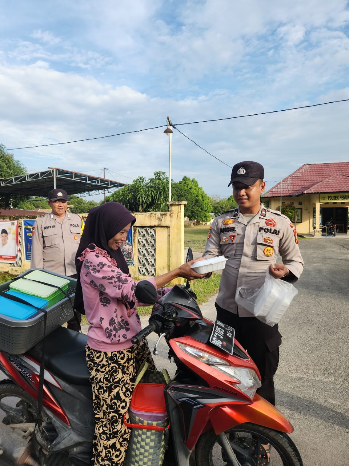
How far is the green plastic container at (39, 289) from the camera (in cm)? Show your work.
Edge pixels: (17, 279), (62, 299)
Physical span ≈ 30.4 cm
Apparent span = sqrt((62 - 17)^2 + (299 - 279)^2) = 49 px
Focal length ≈ 310 px
Depth = focal length * physical span / apparent span = 310 * 30.4 / 49 = 192.3 cm
